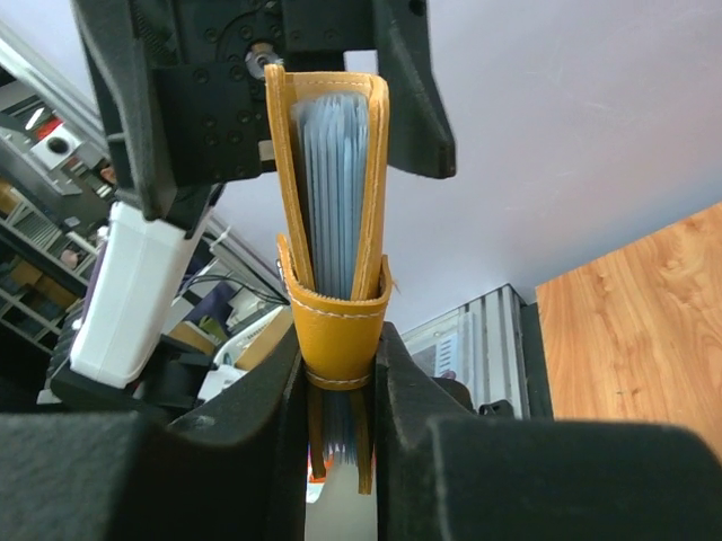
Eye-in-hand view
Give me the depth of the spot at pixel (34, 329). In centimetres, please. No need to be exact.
424

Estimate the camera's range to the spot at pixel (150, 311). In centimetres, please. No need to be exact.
38

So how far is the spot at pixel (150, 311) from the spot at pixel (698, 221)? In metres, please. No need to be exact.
0.60

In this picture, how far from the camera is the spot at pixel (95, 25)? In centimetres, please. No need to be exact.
16

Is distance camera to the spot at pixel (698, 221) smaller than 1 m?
Yes.

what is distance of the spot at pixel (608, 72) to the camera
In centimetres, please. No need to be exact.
53

